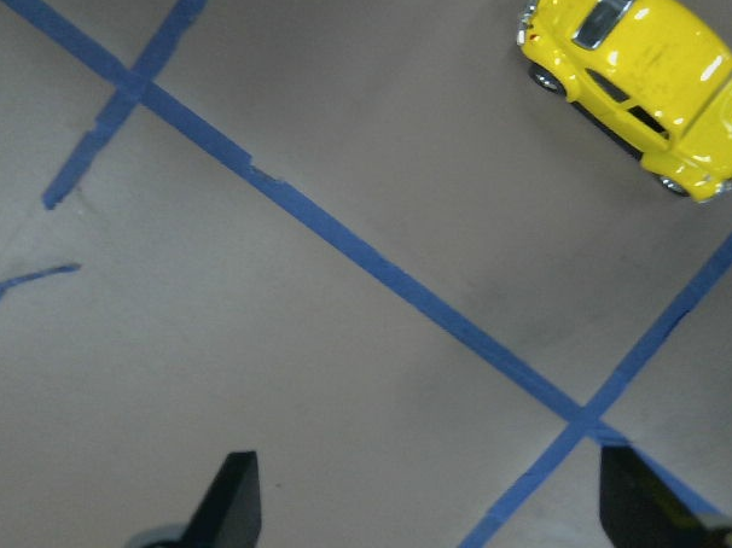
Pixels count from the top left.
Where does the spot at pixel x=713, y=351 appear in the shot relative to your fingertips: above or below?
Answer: above
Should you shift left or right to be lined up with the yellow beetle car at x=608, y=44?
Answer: right
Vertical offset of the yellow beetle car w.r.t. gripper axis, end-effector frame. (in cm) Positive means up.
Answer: +13.0
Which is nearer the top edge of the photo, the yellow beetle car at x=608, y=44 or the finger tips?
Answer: the yellow beetle car at x=608, y=44
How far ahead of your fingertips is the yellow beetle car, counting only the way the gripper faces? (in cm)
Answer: 5.7
